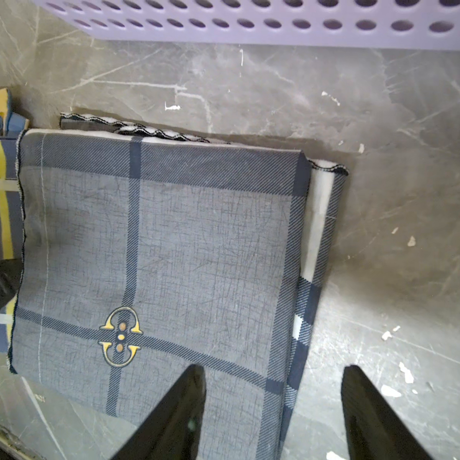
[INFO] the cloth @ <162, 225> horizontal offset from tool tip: 0.070 meters to the left
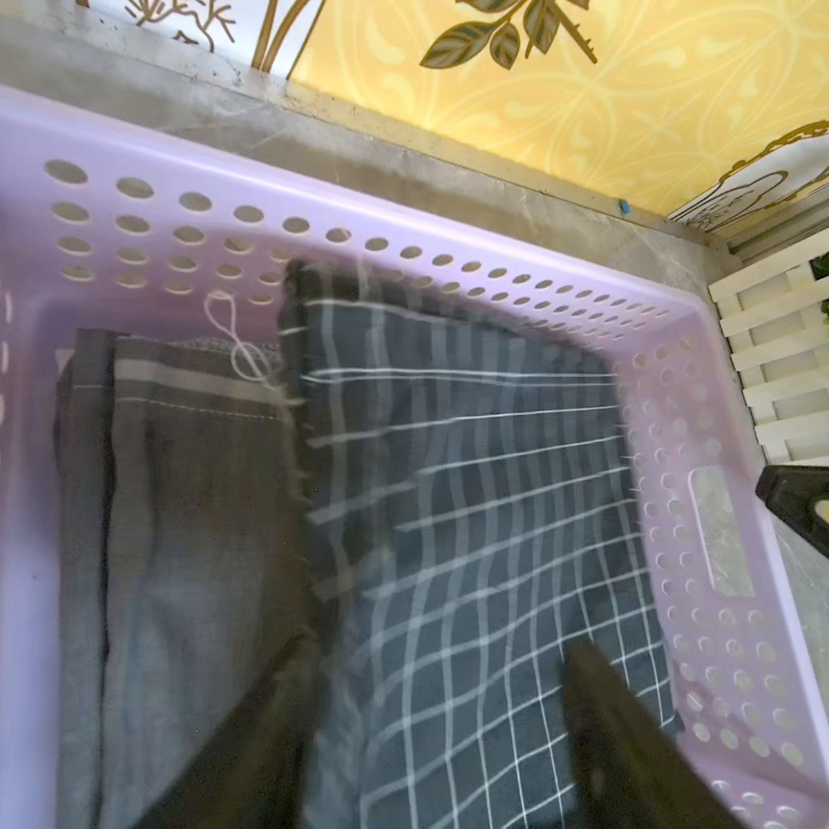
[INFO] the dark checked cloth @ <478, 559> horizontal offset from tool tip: 0.019 meters to the right
